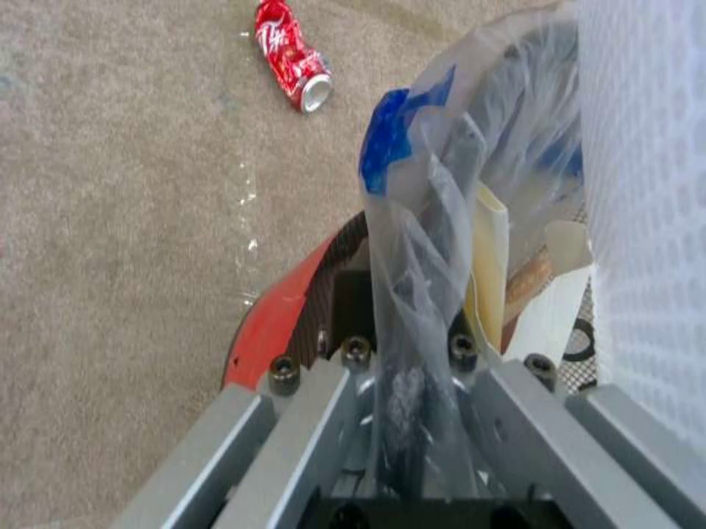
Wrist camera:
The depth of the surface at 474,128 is 124 millimeters.
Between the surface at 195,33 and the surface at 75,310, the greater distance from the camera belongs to the surface at 195,33.
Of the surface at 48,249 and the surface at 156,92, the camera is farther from the surface at 156,92.
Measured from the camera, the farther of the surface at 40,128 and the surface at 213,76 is the surface at 213,76.
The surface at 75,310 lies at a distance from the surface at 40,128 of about 167 millimeters.
